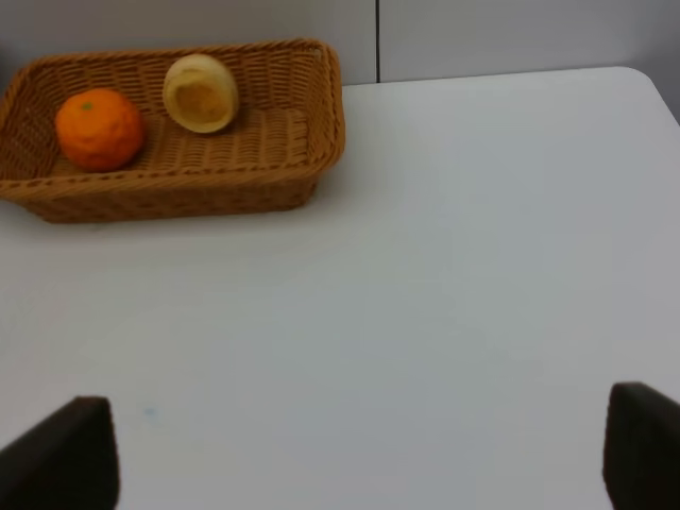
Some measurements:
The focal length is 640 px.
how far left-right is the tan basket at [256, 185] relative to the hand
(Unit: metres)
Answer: 0.066 left
